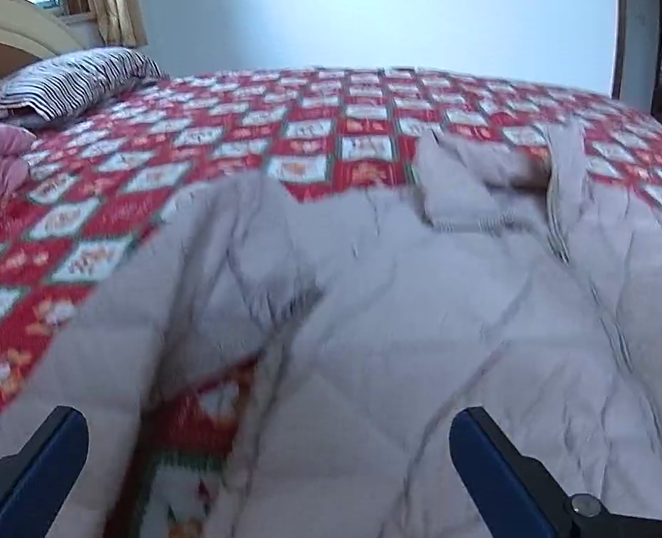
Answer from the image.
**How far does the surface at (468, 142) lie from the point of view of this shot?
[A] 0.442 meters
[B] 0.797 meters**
[A]

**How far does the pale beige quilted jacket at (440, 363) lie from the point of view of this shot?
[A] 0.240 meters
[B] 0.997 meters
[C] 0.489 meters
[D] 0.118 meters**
[A]

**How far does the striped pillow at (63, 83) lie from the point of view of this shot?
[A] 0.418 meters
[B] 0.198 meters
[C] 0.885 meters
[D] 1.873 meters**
[C]

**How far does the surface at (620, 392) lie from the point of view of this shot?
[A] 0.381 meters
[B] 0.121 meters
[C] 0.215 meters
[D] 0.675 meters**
[C]

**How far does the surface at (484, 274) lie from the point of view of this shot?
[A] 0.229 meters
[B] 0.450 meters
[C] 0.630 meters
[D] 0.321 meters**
[D]

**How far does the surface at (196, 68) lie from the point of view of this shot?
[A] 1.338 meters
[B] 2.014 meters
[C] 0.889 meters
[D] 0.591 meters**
[B]

